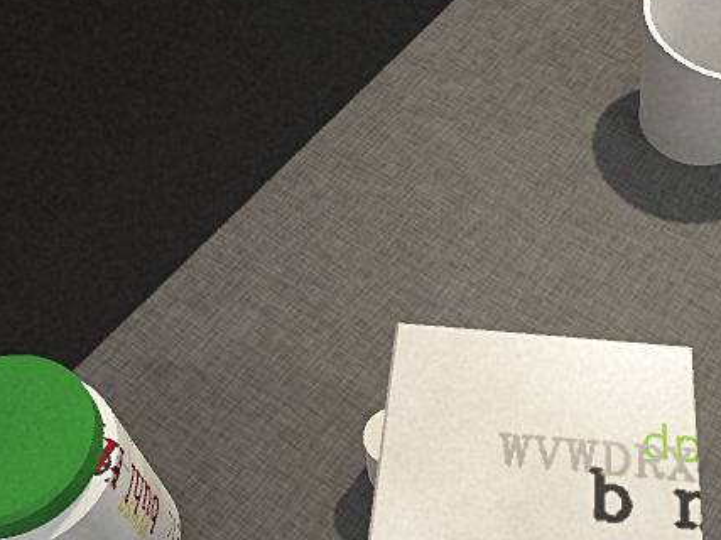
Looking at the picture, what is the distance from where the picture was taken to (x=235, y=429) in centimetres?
44.6

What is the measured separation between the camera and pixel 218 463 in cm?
43.8

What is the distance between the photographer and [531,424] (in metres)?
0.224

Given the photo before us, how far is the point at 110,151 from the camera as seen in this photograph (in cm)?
136.6

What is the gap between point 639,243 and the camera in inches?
19.19

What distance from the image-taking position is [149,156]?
1.358 metres

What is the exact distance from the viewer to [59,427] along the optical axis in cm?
31.7

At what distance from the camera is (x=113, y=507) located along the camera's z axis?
33.7 centimetres

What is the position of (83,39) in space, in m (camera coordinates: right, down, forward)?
(-0.409, -0.345, 1.483)

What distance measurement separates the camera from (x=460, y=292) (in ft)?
1.568
